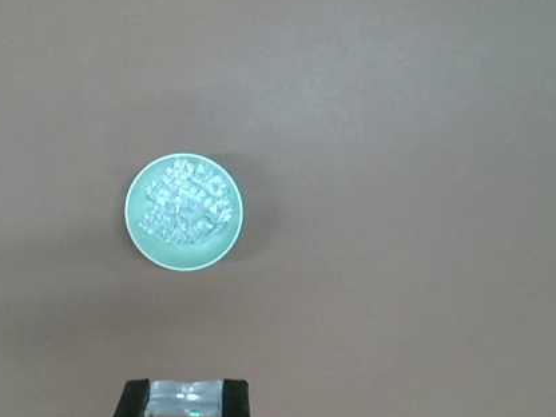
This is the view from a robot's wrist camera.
Determine the physical width of the pale green bowl. Answer in millimetres. Leave out the unit.

135

How far back from the lens is the pale green bowl? Answer in millimetres. Leave out the unit.

611

